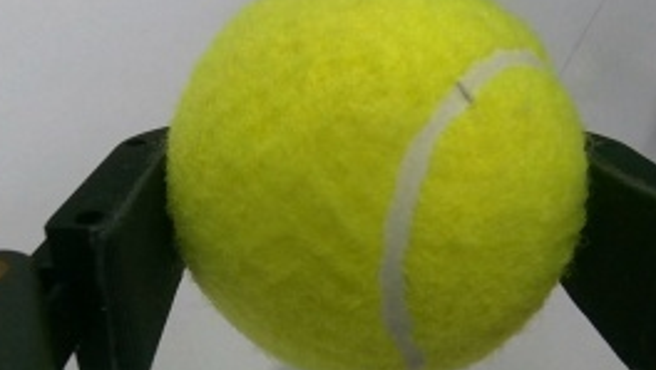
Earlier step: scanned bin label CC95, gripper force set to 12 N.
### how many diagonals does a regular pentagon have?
A regular pentagon has five diagonals.

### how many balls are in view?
There is one ball in view.

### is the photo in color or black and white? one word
Color

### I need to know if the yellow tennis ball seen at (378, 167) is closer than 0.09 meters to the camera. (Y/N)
Y

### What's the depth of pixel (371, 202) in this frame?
0.071 meters

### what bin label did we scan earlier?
The scanned bin label was CC95.

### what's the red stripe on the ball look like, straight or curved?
The stripe is curved, but it's whitish-grey rather than red.

